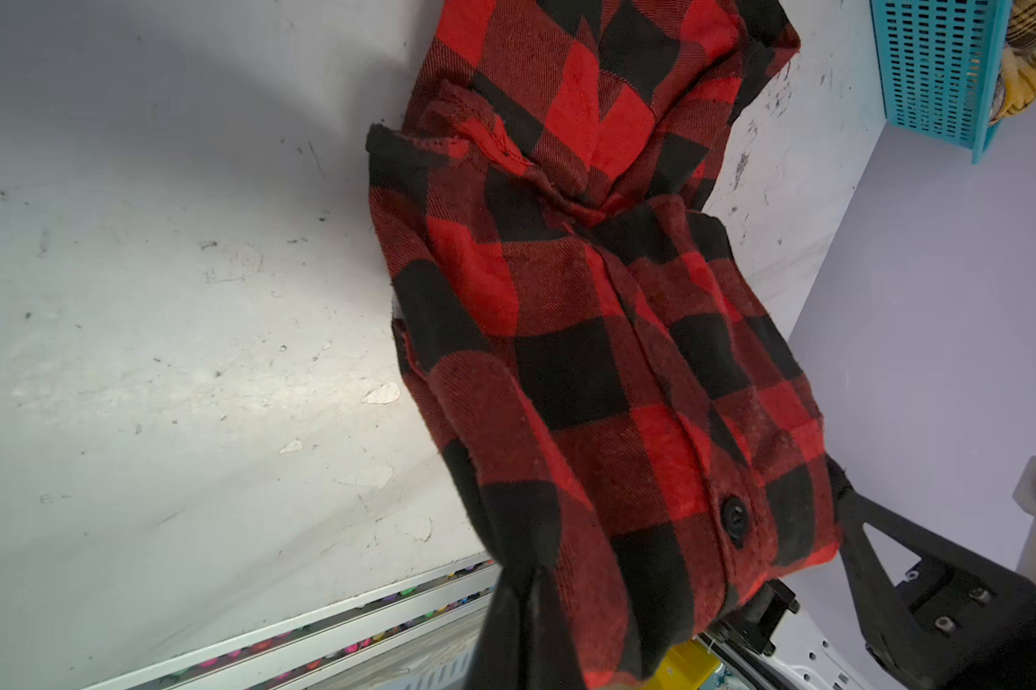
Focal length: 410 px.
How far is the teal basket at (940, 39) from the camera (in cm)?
41.0
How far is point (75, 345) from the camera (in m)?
0.130
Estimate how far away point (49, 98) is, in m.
0.110
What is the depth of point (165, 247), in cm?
13.6
